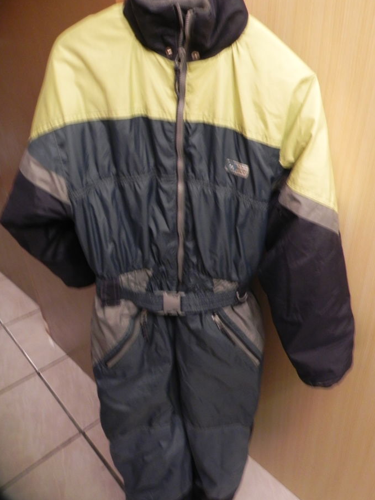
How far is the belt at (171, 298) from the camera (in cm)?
86.5
